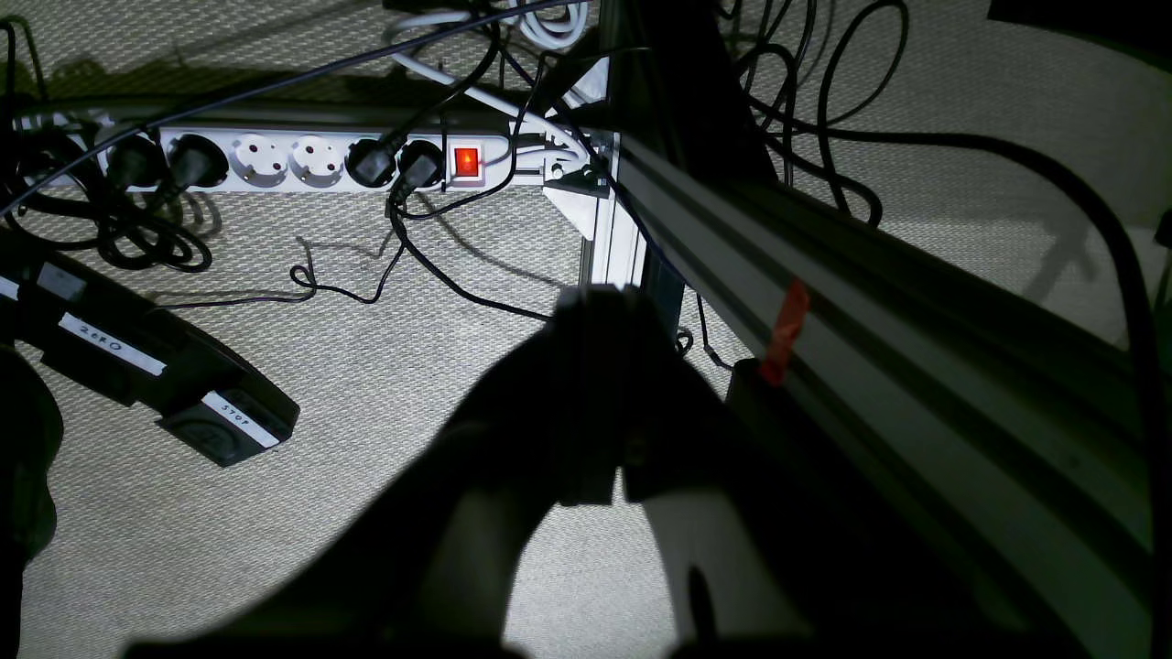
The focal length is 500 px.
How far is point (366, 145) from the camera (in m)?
0.466
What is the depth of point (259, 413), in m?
0.638
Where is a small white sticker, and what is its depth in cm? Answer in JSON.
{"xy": [213, 399], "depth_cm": 60.5}
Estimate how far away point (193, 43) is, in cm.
49.2
